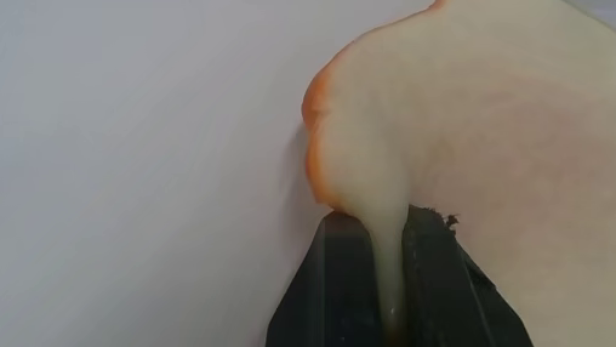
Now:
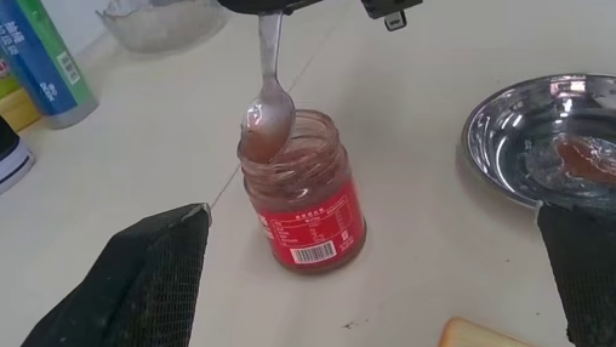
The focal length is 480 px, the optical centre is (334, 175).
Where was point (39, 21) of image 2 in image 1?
out of view
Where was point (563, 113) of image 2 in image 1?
out of view
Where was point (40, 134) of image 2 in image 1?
out of view
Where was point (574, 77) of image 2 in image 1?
out of view
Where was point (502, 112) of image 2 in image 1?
out of view
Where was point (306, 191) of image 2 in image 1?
out of view
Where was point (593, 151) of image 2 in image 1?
out of view
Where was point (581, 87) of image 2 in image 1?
out of view
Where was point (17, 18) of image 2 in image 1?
out of view
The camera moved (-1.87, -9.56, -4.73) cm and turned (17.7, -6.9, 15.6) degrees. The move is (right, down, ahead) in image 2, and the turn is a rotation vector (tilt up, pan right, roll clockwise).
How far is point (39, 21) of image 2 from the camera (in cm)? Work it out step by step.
Same point in image 1: out of view, so can't triangulate
Depth ≈ 45.4 cm
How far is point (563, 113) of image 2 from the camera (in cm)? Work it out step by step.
Same point in image 1: out of view, so can't triangulate
Depth ≈ 31.8 cm
